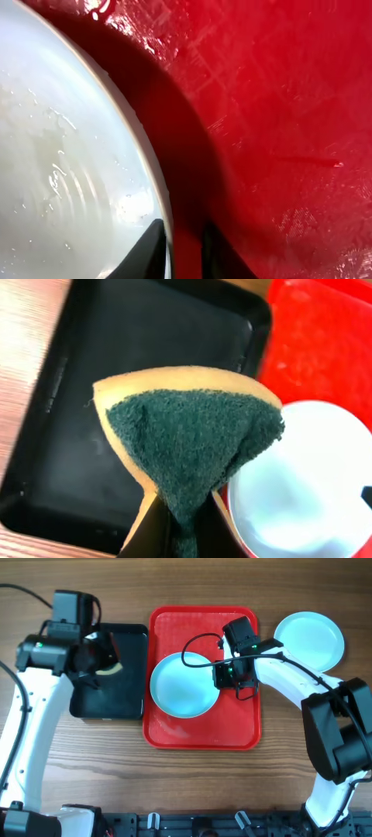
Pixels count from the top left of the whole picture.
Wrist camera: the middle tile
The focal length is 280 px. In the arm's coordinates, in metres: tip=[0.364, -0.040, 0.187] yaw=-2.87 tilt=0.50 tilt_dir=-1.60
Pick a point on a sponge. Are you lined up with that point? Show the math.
Sponge: at (190, 433)
Going straight down, the gripper lands at: (183, 502)
Offset right in the picture: about -0.001 m
Offset up in the picture: about 0.024 m
Picture right, in the arm's axes = (cos(yaw), sin(yaw)) = (cos(-2.87), sin(-2.87)) = (-0.963, -0.268)
Picture up, in the arm's axes = (-sin(yaw), cos(yaw)) = (0.268, -0.963)
Move = offset right * picture right + offset up * picture up = -0.001 * (-0.963, -0.268) + 0.024 * (0.268, -0.963) = (0.007, -0.023) m
Goal = tip + move = (0.364, -0.040) + (0.007, -0.023) = (0.371, -0.063) m
Length of the move = sqrt(0.007^2 + (-0.023)^2) = 0.024 m
Lined up (within 0.02 m)? 0.024 >= 0.02, so no
